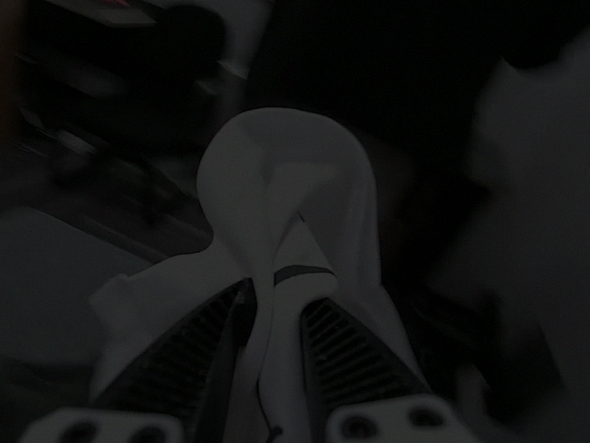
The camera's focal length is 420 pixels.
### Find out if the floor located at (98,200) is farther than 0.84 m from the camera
yes

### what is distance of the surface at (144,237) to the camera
1.65 m

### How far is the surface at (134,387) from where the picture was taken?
0.08 m

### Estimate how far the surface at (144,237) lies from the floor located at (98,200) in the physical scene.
0.32 m

